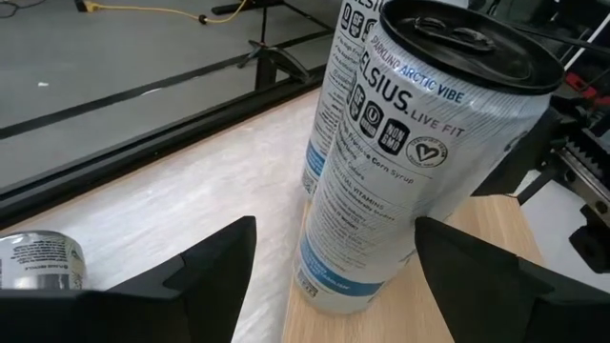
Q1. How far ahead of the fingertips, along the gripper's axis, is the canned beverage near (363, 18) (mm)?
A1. 56

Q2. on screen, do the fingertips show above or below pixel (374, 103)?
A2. below

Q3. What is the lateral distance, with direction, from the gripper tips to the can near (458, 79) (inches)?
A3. right: 1.1

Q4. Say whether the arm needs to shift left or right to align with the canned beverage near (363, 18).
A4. right

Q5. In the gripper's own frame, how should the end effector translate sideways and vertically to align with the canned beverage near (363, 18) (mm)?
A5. right: 15, then up: 74

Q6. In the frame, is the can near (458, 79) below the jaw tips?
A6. no

